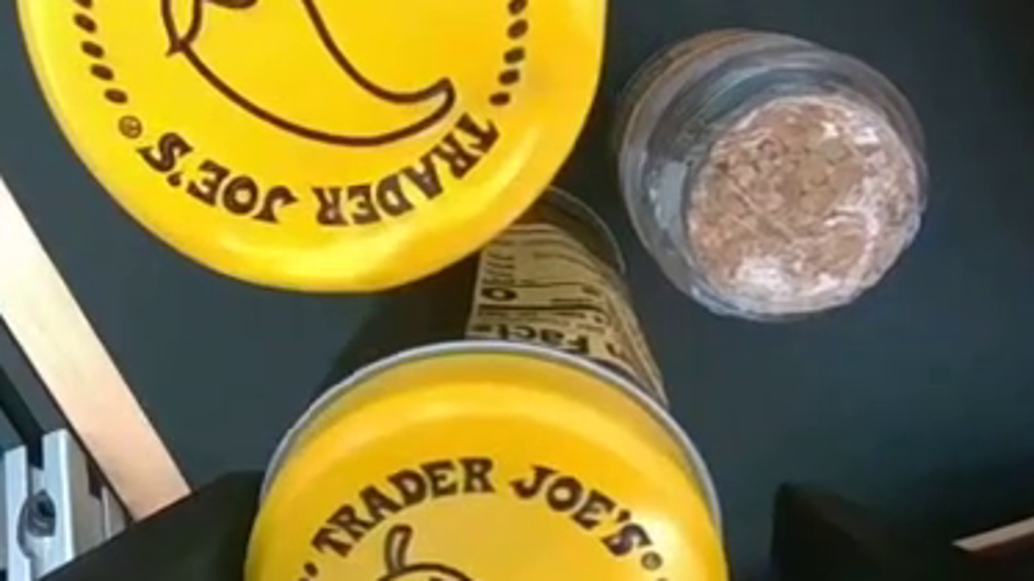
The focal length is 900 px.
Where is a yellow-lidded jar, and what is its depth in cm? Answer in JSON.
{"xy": [485, 579], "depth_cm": 8.6}
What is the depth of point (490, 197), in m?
0.078
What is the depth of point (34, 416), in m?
0.210
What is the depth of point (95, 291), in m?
0.195
